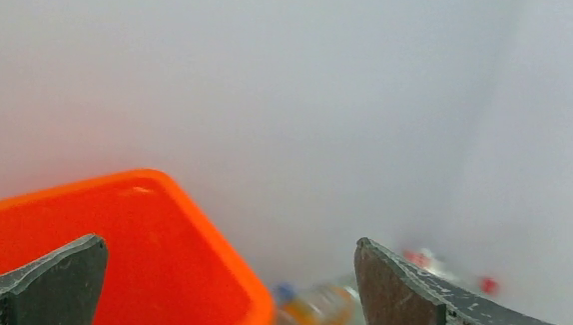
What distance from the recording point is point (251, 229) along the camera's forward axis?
74.3 centimetres

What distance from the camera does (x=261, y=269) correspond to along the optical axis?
806mm

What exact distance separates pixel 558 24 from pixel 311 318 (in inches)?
24.75

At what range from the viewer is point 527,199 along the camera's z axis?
84.6cm

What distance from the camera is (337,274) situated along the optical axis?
932mm

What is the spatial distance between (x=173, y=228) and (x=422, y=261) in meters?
0.627

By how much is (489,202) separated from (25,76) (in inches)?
33.90

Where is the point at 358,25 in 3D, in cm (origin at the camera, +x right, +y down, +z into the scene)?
(10.2, -19.5, 64.6)

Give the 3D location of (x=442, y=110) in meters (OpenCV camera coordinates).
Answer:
(0.285, -0.094, 0.832)

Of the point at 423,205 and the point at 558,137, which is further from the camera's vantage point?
the point at 423,205

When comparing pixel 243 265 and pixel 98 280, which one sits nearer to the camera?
pixel 98 280

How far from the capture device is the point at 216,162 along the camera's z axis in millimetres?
639

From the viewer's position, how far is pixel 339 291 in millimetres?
769

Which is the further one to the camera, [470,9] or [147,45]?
[470,9]

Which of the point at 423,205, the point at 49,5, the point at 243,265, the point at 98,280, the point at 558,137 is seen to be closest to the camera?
the point at 98,280

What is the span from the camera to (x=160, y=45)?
51.8cm

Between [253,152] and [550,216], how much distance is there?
559 millimetres

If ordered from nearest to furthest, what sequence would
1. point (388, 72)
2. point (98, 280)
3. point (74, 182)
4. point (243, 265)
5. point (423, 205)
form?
1. point (98, 280)
2. point (243, 265)
3. point (74, 182)
4. point (388, 72)
5. point (423, 205)

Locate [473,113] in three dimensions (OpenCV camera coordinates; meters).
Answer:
(0.361, -0.093, 0.883)

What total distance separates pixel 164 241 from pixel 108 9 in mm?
284

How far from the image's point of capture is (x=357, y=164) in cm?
79.1

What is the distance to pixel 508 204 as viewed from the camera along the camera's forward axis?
0.883 metres

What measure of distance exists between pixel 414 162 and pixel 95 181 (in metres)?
0.600
